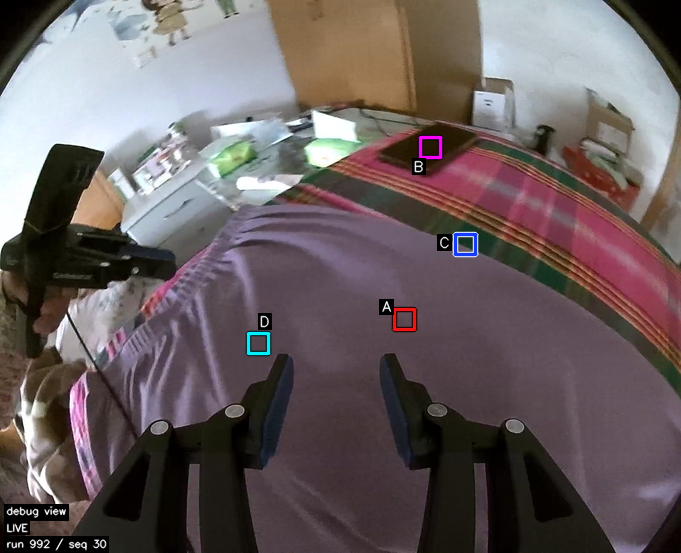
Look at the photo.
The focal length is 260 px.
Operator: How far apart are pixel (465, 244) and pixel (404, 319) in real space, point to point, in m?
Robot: It comes to 0.094 metres.
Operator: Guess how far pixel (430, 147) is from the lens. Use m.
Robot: Maybe 0.291 metres.
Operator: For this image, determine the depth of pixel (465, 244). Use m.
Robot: Looks like 0.203 metres.
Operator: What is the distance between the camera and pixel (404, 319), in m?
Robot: 0.167 metres from the camera.
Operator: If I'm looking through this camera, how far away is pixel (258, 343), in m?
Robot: Around 0.175 metres.
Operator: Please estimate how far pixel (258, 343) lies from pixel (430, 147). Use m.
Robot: approx 0.307 metres
